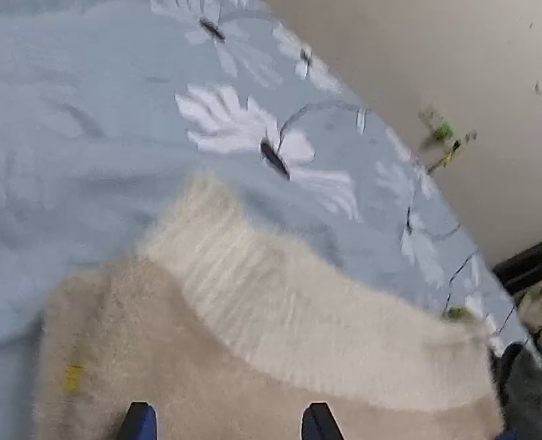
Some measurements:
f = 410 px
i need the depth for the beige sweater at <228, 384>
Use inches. Roughly 6.1 in from the viewpoint.
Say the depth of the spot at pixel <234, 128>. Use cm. It's roughly 43.6 cm from the lens.
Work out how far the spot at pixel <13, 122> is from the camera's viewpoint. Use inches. 9.5 in or so.
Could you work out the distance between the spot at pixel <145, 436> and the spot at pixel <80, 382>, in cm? Looks like 3.7 cm.
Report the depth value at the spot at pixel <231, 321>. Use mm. The camera is 171 mm from the spot at pixel <231, 321>.
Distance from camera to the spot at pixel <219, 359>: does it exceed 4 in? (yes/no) Yes
